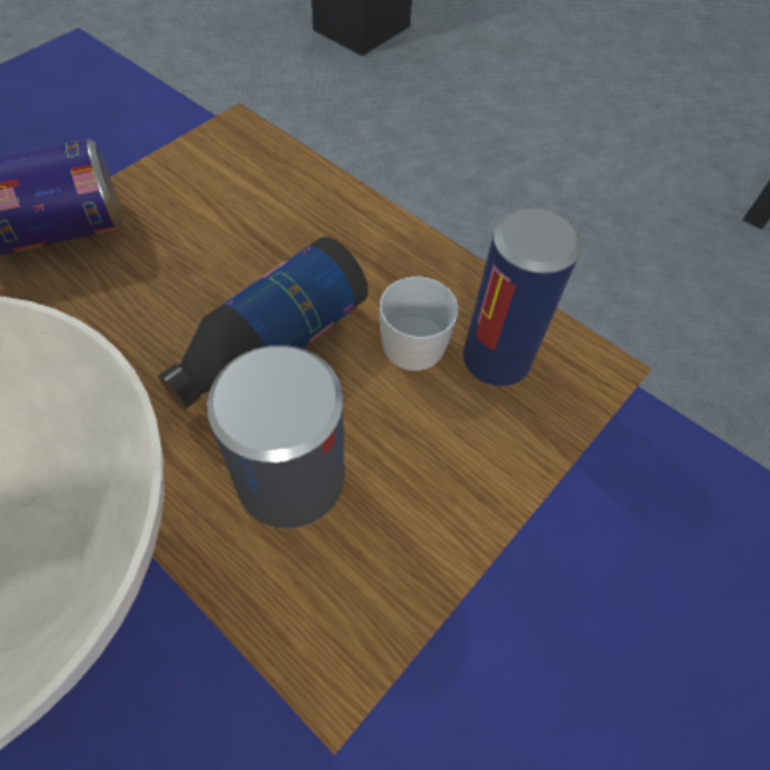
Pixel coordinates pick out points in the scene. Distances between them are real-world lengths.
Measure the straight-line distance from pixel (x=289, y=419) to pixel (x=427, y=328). 20 cm.
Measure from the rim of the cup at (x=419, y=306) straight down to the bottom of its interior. 4 cm.
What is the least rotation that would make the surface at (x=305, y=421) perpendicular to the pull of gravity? 0°.
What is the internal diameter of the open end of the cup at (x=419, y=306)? 5 cm.
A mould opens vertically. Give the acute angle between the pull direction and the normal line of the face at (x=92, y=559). 45°.
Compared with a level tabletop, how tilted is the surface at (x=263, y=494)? 90°.
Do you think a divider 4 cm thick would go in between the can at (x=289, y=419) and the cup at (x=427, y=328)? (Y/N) Y.
